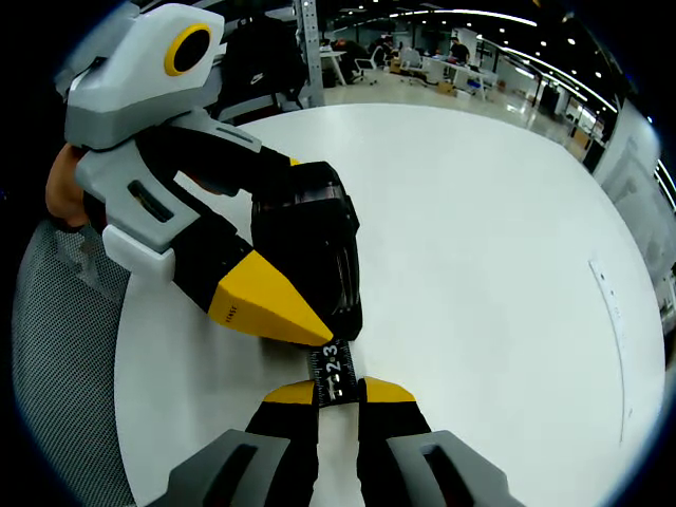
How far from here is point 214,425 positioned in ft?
0.352

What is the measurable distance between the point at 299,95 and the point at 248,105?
0.702ft

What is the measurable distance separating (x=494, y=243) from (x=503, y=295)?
54mm

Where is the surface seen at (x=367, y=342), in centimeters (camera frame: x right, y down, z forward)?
(1.7, 4.7, 13.7)

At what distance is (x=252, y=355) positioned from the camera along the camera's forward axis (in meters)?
0.135

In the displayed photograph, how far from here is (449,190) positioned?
0.212 metres

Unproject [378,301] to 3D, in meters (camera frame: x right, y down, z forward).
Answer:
(0.026, 0.022, 0.151)

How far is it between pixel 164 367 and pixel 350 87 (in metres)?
3.617

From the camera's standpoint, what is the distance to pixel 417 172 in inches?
9.01

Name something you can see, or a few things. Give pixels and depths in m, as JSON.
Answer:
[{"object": "blade", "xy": [333, 370], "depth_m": 0.106}]

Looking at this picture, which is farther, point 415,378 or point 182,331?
point 182,331

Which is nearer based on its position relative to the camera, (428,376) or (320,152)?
(428,376)

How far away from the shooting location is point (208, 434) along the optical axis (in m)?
0.103

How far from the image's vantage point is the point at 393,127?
301 mm

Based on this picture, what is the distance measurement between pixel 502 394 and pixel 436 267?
112 mm

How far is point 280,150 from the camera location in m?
0.272

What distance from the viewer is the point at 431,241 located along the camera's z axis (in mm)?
176

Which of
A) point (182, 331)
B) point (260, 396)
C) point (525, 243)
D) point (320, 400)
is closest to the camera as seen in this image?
point (320, 400)
